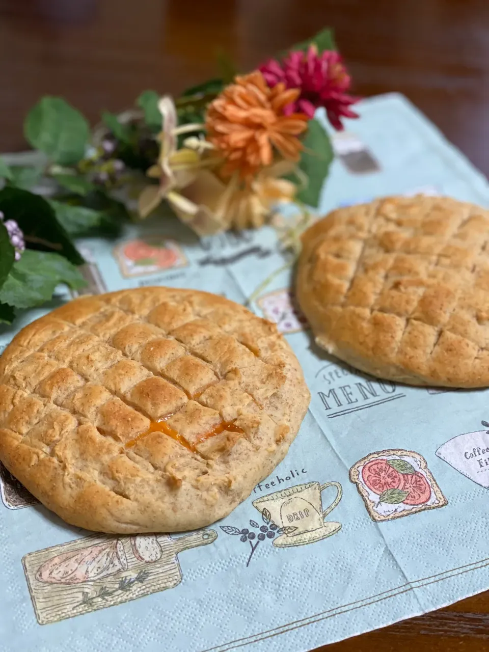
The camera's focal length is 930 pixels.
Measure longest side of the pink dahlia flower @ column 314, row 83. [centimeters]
approx. 5.9 centimetres

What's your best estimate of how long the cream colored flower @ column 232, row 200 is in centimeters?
approx. 7.4 centimetres

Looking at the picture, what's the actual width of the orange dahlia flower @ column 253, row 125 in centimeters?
approx. 6.2 centimetres

